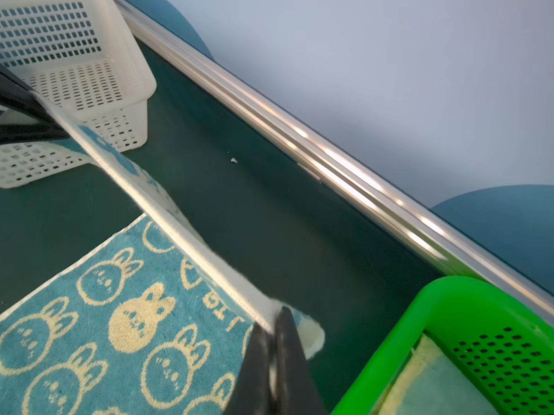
Q1. What's the spatial distance between the pale cloth at (436,383) and point (174,18)?
(1) 60.6 cm (2) 20.1 cm (3) 34.9 cm (4) 11.6 cm
A1. 1

Q2. Can you tell me whether point (229,131) or point (187,386) is closer to the camera?
(1) point (187,386) (2) point (229,131)
A2. 1

Q3. which is deeper the pale cloth at (436,383) or point (218,25)
(1) point (218,25) (2) the pale cloth at (436,383)
A3. 1

Q4. What distance is point (528,345) from the camera at?
(1) 42.9 cm (2) 83.7 cm (3) 22.0 cm
A4. 3

Q5. distance camera point (270,191)
(1) 77.5 cm (2) 36.4 cm (3) 17.1 cm (4) 8.0 cm
A5. 2

Q6. I want to know how far point (174,18) is from the camera.
(1) 62.9 cm (2) 17.0 cm (3) 40.7 cm (4) 26.3 cm
A6. 3

Q7. distance from camera to point (195,10)?
(1) 36.2 cm (2) 163.5 cm (3) 17.0 cm (4) 76.9 cm
A7. 1

